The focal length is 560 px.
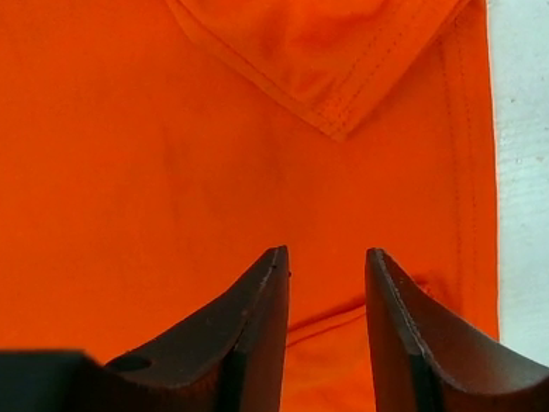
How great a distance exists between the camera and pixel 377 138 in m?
0.219

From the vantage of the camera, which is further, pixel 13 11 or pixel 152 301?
pixel 152 301

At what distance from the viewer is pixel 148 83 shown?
219 mm

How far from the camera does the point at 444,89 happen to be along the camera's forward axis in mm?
209

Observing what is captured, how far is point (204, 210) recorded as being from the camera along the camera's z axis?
0.770 ft

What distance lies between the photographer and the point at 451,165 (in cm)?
22.0

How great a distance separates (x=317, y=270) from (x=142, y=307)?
79 mm

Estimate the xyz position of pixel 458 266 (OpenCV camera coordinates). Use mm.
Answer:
(80, 26, 234)

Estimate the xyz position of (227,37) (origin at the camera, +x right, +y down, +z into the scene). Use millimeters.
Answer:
(-16, -59, 195)

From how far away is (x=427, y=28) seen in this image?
17.6 cm

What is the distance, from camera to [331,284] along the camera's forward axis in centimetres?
24.1

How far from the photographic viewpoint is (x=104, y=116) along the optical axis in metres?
0.225

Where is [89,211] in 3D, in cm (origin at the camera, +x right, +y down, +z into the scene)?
(-7.6, 0.2, 23.9)

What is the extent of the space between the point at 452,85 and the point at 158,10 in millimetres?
115

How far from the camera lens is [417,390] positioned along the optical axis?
6.5cm

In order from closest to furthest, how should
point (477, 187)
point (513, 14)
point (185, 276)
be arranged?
1. point (513, 14)
2. point (477, 187)
3. point (185, 276)

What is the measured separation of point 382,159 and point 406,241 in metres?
0.037

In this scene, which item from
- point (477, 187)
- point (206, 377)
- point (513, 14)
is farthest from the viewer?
point (477, 187)

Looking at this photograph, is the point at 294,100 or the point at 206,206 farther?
the point at 206,206

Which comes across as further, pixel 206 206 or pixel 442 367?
pixel 206 206

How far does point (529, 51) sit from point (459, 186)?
0.059 m

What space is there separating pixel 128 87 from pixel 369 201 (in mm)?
106

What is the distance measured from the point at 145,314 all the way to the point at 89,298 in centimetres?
2.5
